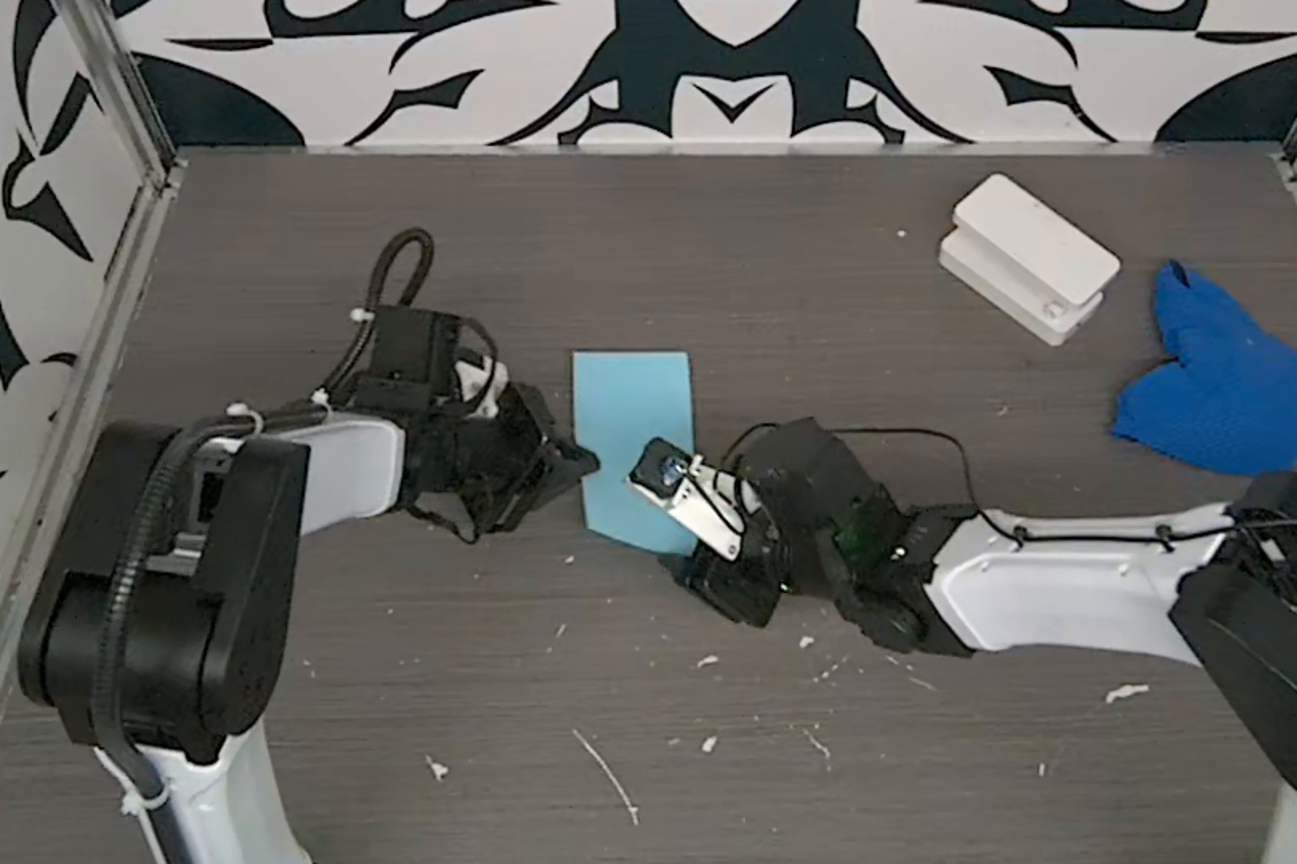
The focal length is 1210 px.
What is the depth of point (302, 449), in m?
0.56
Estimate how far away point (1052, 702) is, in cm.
88.7
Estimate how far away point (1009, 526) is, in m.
0.66
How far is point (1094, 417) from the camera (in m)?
1.05
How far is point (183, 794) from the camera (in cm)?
54.6
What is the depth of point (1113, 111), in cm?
125.9
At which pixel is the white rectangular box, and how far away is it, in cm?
(1031, 263), 107.1 cm
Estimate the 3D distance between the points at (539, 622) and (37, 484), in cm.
47.6
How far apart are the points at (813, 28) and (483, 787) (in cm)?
73.0
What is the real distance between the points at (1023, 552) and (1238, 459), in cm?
48.7
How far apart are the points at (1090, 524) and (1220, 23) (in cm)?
73.9
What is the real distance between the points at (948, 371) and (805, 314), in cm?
13.7
